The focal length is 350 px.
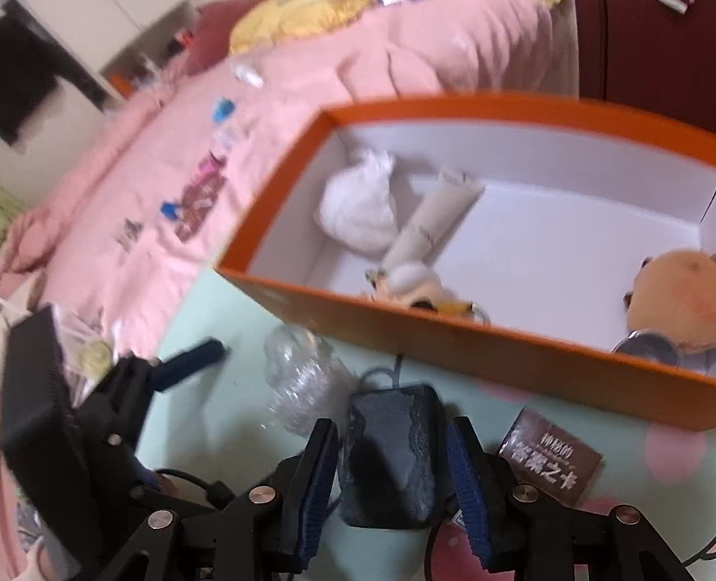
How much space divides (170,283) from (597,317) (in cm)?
43.5

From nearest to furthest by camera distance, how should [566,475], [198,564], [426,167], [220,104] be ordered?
[198,564]
[566,475]
[426,167]
[220,104]

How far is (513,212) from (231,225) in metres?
0.312

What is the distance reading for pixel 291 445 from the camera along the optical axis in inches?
6.72

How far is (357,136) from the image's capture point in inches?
8.34

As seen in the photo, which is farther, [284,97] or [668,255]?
[284,97]

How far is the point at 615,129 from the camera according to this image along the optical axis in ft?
0.402

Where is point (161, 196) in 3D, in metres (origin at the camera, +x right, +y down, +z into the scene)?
(-0.370, -0.185, 0.568)

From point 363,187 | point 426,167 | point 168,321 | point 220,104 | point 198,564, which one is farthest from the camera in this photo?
point 220,104

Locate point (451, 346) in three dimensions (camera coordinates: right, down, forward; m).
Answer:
(0.033, 0.020, 0.120)

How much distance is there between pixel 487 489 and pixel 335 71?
1.812ft

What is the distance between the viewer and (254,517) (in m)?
0.068

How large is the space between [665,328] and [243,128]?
1.946 ft

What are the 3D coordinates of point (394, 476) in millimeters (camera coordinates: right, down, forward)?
(13, 69, 116)

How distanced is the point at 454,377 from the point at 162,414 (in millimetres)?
212

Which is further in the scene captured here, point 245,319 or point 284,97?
point 284,97

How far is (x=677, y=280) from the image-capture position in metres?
0.103

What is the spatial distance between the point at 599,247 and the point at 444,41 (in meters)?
0.446

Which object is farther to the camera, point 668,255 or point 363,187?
point 363,187

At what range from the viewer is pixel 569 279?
15.4 cm

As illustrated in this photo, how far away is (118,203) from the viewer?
730mm

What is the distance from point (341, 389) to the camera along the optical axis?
0.500ft

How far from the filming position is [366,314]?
4.86 inches
